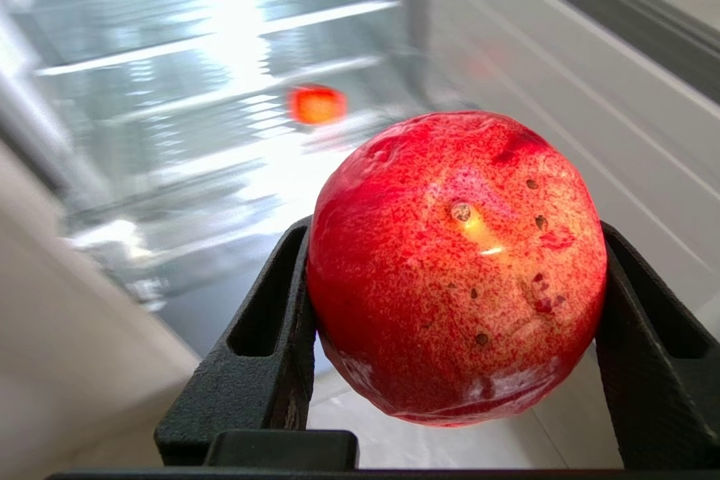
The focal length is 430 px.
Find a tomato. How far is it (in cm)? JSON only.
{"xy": [316, 105], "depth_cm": 71.7}
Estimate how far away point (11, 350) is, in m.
0.766
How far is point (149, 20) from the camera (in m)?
0.517
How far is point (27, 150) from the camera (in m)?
0.550
